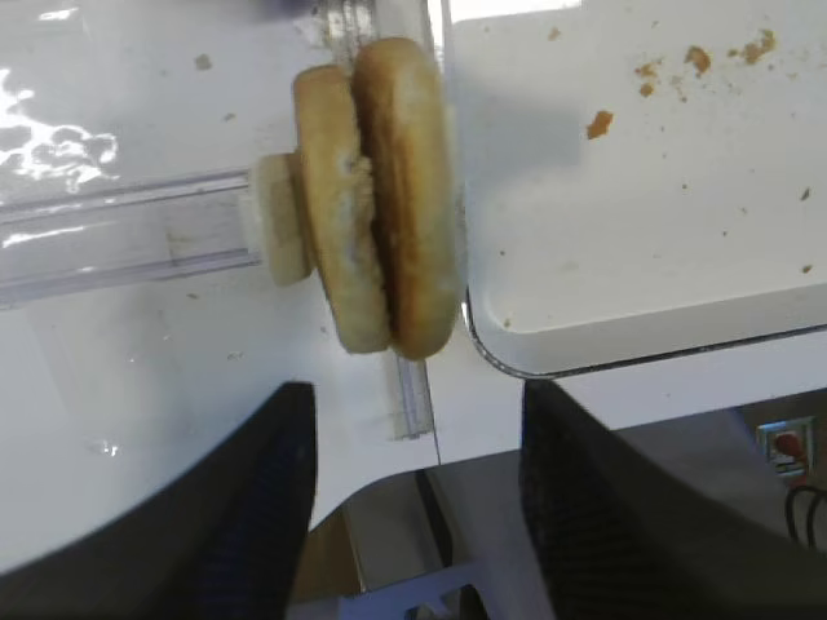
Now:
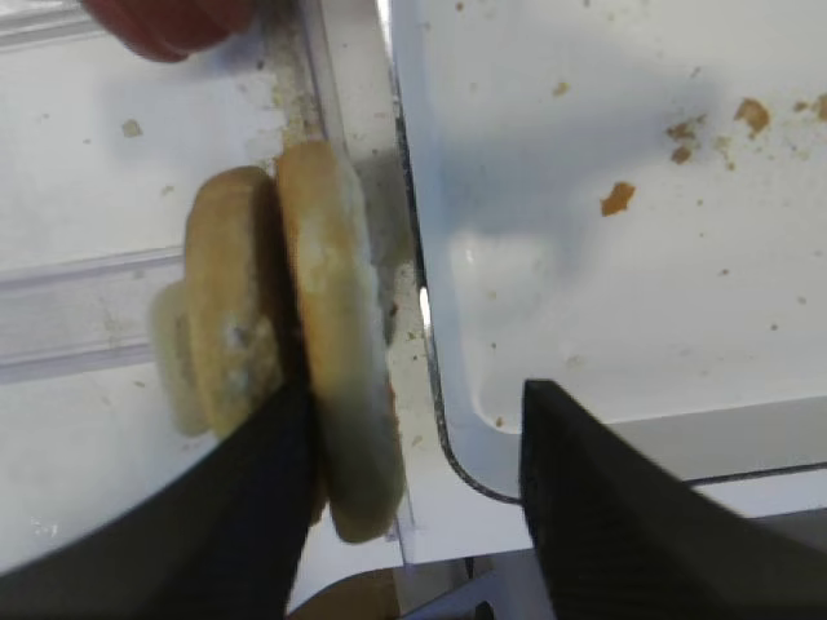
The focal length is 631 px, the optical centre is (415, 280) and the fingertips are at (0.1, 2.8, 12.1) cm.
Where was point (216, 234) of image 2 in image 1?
[326, 94]
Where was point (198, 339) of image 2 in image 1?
[316, 168]
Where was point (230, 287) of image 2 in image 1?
[342, 127]
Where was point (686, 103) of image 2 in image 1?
[648, 49]
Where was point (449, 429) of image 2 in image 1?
[472, 312]
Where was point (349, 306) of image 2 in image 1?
[437, 131]
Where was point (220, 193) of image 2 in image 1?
[317, 74]
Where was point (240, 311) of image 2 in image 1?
[350, 145]
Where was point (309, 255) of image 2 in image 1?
[405, 95]
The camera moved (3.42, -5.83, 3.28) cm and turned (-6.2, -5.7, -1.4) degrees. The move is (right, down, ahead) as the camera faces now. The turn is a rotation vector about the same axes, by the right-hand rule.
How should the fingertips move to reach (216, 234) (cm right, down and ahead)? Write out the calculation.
Match in image 1: (326, 94)
Lens distortion: small
With the camera's turn undone = (326, 94) rotated by (6.2, 5.7, 1.4) degrees = (393, 18)
Parallax in y = 18 − 234 = -216 px
Pixels from centre = 18 − 280 = -262 px
Depth = (focal length × move down − pixels from centre × move ahead) ÷ parallax = (631 × (-5.83) − (-262) × 3.28) ÷ (-216) = (-3678.73 − (-859.36)) ÷ (-216) = -2819.37 ÷ (-216) = 13.1 cm
Right of the camera = (x − centre x) × depth ÷ focal length = (216 − 415) × 13.1 ÷ 631 = -4.1 cm
Down from the camera = (y − centre y) × depth ÷ focal length = (234 − 280) × 13.1 ÷ 631 = -1.0 cm
Offset = (right, down, depth) − fingertips = (-4.1, -1.0, 13.1) − (0.1, 2.8, 12.1) = (-4.2, -3.8, 1.0) cm
If I closed now, would that point be between the fingertips? no
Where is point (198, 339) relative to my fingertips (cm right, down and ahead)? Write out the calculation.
Match in image 1: (316, 168)
Lens distortion: small
With the camera's turn undone = (316, 168) rotated by (6.2, 5.7, 1.4) degrees = (382, 96)
Parallax in y = 96 − 339 = -243 px
Pixels from centre = 96 − 280 = -184 px
Depth = (focal length × move down − pixels from centre × move ahead) ÷ parallax = (631 × (-5.83) − (-184) × 3.28) ÷ (-243) = (-3678.73 − (-603.52)) ÷ (-243) = -3075.21 ÷ (-243) = 12.7 cm
Right of the camera = (x − centre x) × depth ÷ focal length = (198 − 415) × 12.7 ÷ 631 = -4.4 cm
Down from the camera = (y − centre y) × depth ÷ focal length = (339 − 280) × 12.7 ÷ 631 = 1.2 cm
Offset = (right, down, depth) − fingertips = (-4.4, 1.2, 12.7) − (0.1, 2.8, 12.1) = (-4.5, -1.6, 0.6) cm
If I closed now, would that point be between the fingertips? maybe
